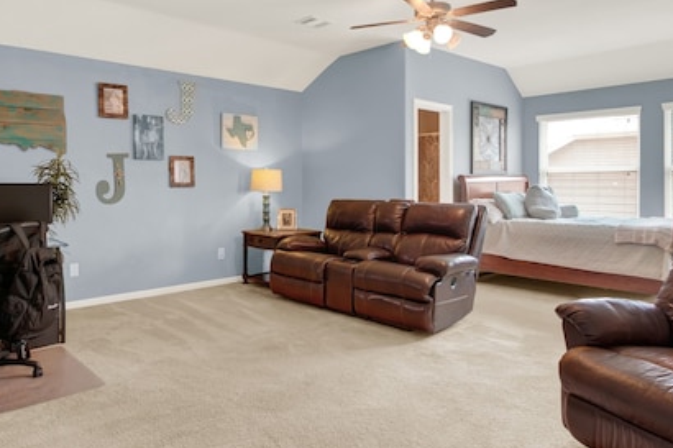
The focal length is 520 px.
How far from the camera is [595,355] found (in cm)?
220

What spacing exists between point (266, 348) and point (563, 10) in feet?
12.9

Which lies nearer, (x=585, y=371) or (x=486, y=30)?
(x=585, y=371)

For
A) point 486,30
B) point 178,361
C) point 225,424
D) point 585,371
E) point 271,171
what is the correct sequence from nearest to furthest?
1. point 585,371
2. point 225,424
3. point 178,361
4. point 486,30
5. point 271,171

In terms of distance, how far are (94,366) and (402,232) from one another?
2.73 m

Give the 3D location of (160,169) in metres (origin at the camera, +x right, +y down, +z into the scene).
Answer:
(-1.83, -0.57, 5.25)

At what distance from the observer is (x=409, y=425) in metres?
2.55

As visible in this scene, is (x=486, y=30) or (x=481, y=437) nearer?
(x=481, y=437)

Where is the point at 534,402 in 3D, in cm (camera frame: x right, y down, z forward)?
(103, 93, 281)

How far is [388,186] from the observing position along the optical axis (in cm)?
574

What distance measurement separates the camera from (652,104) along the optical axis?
6465 millimetres

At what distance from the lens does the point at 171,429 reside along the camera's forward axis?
2.49 metres

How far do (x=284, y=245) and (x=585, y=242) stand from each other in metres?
2.94

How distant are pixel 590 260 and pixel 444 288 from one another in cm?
202

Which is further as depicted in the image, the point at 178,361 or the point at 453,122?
the point at 453,122

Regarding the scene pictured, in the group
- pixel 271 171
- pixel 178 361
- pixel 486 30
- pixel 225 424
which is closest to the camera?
pixel 225 424

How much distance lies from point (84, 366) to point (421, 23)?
377 cm

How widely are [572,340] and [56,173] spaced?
13.6 ft

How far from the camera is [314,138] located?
6.48 m

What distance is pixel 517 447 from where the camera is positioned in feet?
7.74

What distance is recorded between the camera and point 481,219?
14.7 ft

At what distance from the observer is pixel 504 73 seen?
718 centimetres

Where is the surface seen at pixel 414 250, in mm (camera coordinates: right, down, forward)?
(667, 218, 4514)
